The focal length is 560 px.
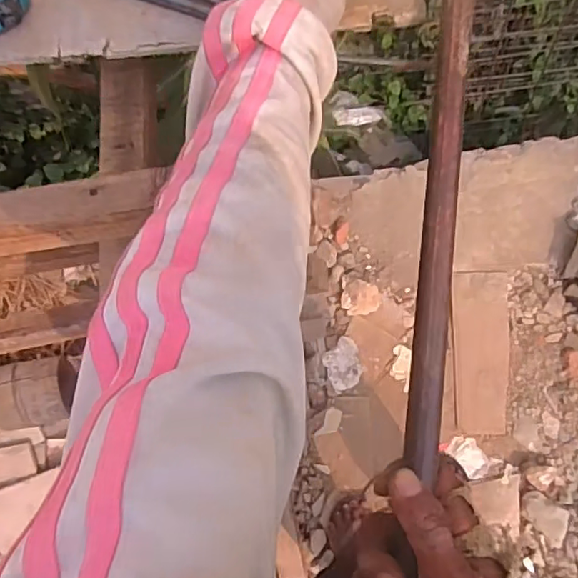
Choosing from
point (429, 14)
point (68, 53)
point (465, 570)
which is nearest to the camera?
point (465, 570)

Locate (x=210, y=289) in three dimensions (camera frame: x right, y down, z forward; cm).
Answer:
(-3.5, 0.0, 25.2)

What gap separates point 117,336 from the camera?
0.843 feet

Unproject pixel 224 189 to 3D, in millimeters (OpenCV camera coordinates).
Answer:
(-32, -49, 284)

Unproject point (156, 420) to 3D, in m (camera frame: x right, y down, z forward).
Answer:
(-0.051, 0.051, 0.212)

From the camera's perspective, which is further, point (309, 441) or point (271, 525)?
point (309, 441)

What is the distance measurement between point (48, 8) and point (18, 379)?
0.952 ft

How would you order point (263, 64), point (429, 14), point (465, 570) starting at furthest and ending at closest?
point (429, 14) → point (263, 64) → point (465, 570)

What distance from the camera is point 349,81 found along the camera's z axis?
198.4 centimetres

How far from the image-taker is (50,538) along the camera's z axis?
19.0 cm

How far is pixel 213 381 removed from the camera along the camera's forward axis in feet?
0.751

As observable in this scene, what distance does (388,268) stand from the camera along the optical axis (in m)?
1.429

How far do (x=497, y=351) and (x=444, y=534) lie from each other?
1.258m

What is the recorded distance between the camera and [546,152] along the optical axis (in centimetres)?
150.3

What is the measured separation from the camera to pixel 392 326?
141.4 centimetres

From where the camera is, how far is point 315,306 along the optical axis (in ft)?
4.371

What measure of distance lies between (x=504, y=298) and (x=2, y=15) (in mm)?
1286

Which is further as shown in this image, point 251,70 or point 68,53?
point 68,53

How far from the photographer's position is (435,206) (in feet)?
1.184

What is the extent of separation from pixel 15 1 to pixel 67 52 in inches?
1.82

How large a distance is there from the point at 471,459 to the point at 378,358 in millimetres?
330

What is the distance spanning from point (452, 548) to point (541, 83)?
1.819 meters

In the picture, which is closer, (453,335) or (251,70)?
(251,70)
